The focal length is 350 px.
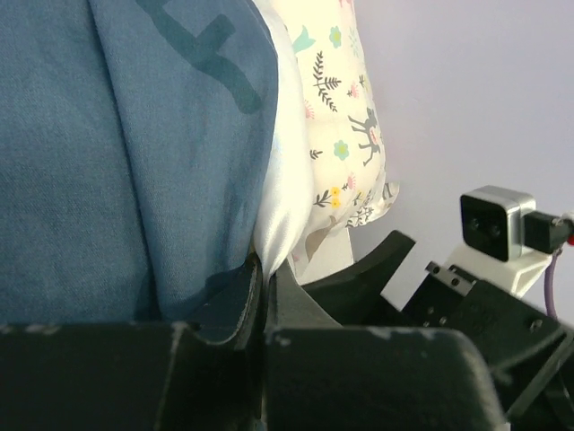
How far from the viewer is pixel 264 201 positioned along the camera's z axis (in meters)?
0.140

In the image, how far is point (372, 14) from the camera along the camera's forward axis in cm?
60.4

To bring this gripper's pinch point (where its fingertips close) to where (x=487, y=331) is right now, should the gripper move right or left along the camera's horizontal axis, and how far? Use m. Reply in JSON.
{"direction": "right", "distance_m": 0.108}

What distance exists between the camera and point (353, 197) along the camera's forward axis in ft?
1.610

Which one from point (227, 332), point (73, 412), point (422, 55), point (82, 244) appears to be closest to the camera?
point (73, 412)

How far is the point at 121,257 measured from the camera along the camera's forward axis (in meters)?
0.111

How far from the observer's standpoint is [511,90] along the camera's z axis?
52.4 centimetres

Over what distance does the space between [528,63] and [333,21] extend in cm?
29.4

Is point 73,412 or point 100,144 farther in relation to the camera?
point 100,144

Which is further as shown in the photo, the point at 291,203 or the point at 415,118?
the point at 415,118

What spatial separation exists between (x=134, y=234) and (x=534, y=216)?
212 millimetres

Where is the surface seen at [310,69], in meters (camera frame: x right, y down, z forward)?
(0.034, -0.188, 0.441)

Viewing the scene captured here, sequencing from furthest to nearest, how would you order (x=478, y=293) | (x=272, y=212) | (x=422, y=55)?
1. (x=422, y=55)
2. (x=478, y=293)
3. (x=272, y=212)

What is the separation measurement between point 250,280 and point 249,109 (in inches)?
2.81

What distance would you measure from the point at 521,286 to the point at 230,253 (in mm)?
177

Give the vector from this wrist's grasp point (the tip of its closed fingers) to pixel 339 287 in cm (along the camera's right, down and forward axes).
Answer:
(4.5, 3.1, 10.3)

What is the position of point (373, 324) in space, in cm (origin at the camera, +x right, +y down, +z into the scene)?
(6.6, 7.6, 25.8)

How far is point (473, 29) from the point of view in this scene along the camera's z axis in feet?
1.738

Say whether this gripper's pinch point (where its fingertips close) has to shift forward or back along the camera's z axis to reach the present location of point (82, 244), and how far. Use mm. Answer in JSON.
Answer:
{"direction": "back", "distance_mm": 44}

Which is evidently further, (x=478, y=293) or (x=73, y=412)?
(x=478, y=293)

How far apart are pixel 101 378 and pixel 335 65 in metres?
0.495

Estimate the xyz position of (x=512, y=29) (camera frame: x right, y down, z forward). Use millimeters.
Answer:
(330, -275, 504)

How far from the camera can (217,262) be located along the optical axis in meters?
0.127

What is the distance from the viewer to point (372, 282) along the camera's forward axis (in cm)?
26.2

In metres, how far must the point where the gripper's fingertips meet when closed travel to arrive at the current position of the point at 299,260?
0.289

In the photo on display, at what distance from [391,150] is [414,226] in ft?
0.491

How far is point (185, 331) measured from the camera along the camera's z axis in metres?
0.038
